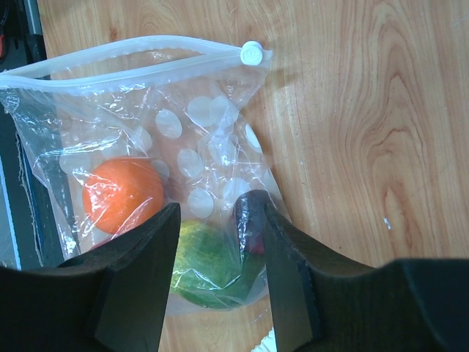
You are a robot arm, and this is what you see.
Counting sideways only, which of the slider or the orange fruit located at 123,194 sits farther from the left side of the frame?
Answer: the slider
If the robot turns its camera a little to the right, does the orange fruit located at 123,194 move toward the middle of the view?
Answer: no
